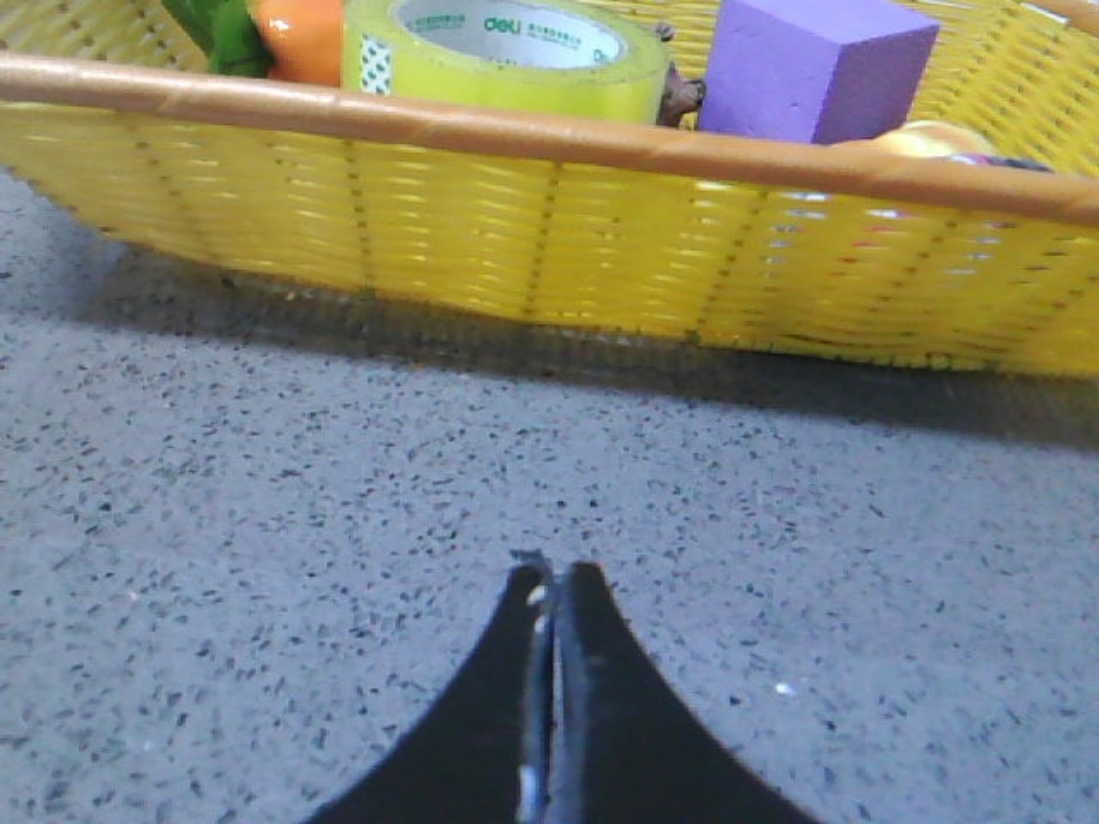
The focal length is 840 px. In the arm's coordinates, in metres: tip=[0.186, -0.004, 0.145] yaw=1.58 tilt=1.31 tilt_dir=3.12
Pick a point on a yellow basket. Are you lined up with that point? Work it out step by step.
Yellow basket: pixel (567, 225)
Where the gripper would land, going straight down: (532, 789)
Error right in the picture ~ 0.003 m
Error up in the picture ~ 0.105 m
Picture right, in the arm's axes = (cos(yaw), sin(yaw)) = (cos(1.58), sin(1.58)) = (-0.009, 1.000)
Picture up, in the arm's axes = (-sin(yaw), cos(yaw)) = (-1.000, -0.009)
Move = error right * picture right + error up * picture up = 0.003 * (-0.009, 1.000) + 0.105 * (-1.000, -0.009) = (-0.105, 0.002) m
New position = tip + move = (0.186, -0.004) + (-0.105, 0.002) = (0.081, -0.002) m
Distance to move = sqrt((-0.105)**2 + 0.002**2) = 0.105 m
Lined up (within 0.02 m)? 0.105 >= 0.02, so no
